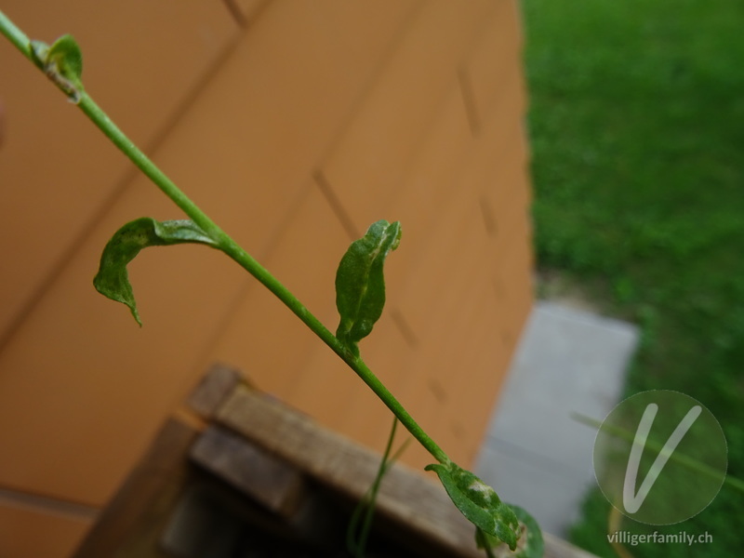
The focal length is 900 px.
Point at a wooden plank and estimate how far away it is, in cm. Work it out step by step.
Location: (250, 470)
Endpoints: (198, 438), (299, 500)
Size in pixels = √((299 - 198)² + (500 - 438)²) = 119 px
True size ≈ 10.8 cm
Distance from the camera = focal length × true size / size in pixels = 900 × 10.8 / 119 = 81.7 cm
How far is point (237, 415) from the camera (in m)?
0.84
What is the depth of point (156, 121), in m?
0.72
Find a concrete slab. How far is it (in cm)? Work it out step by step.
Location: (547, 405)
Endpoints: (526, 508), (584, 311)
Size in pixels = √((584 - 526)² + (508 - 311)²) = 205 px
True size ≈ 50.1 cm
Distance from the camera = focal length × true size / size in pixels = 900 × 50.1 / 205 = 220.0 cm
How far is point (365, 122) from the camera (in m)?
1.01
